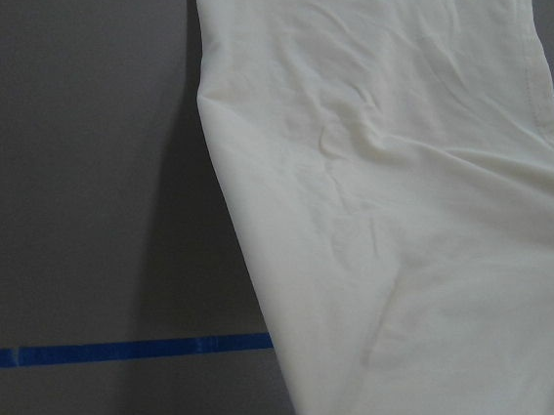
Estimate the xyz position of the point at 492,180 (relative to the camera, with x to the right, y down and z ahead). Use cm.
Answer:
(15.7, -2.0, 32.9)

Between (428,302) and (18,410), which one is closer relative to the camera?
(18,410)

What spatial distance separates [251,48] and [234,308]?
166 millimetres

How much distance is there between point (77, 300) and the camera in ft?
0.84

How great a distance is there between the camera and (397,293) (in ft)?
0.90

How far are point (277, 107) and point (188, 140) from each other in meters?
0.06

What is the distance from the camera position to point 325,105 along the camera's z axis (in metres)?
0.30

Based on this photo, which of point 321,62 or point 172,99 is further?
point 321,62

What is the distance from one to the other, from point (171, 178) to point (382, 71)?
0.549 feet

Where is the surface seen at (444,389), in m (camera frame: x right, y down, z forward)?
(0.098, 0.106, 0.263)

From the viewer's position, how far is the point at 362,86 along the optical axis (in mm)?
316

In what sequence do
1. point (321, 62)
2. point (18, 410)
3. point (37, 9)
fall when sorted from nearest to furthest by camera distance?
point (18, 410) < point (37, 9) < point (321, 62)

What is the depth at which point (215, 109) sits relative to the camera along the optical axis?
27.6 centimetres

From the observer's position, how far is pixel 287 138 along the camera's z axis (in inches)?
11.56

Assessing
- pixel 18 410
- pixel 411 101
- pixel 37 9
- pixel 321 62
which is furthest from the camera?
pixel 411 101

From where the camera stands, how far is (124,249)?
26.5cm

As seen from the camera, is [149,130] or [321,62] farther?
[321,62]

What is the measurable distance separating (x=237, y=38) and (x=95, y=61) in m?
0.09

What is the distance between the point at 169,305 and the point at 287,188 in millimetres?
99

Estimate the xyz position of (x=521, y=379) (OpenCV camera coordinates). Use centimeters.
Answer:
(15.3, 10.8, 28.0)

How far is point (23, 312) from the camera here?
0.809ft

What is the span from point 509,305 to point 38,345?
0.937 feet

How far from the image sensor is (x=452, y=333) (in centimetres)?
27.8
